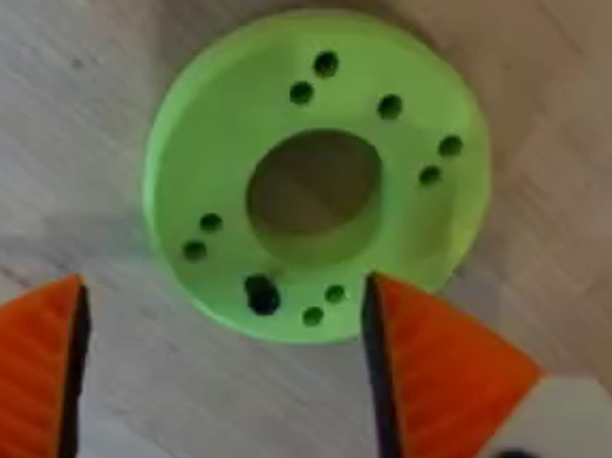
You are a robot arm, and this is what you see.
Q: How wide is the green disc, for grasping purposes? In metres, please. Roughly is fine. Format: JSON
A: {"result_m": 0.09}
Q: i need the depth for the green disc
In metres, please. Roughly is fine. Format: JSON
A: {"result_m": 0.18}
